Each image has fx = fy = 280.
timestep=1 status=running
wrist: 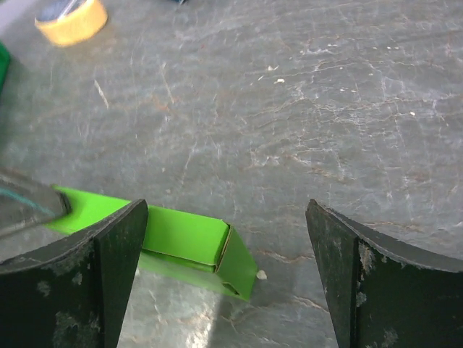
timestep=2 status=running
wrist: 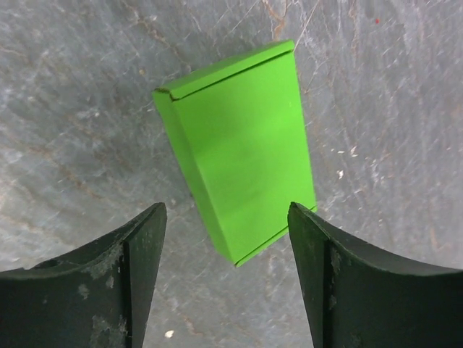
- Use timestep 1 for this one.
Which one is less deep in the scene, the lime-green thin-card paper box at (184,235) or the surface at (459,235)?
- It's the lime-green thin-card paper box at (184,235).
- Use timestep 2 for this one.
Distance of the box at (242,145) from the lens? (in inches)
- About 6.5in.
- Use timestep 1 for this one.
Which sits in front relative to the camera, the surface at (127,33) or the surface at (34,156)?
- The surface at (34,156) is closer.
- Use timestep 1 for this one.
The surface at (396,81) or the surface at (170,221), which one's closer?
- That's the surface at (170,221).
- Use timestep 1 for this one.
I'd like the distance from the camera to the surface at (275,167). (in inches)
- 9.7in.
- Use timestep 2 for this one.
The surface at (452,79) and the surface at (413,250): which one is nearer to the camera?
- Pretty sure it's the surface at (452,79).
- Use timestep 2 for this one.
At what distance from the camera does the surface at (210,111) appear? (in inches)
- Looks like 5.8in.
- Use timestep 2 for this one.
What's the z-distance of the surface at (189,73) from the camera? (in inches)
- Somewhere near 6.4in.
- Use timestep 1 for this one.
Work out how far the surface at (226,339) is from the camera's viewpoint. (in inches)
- That's 7.2in.
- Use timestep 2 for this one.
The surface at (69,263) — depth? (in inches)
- 2.9in from the camera.
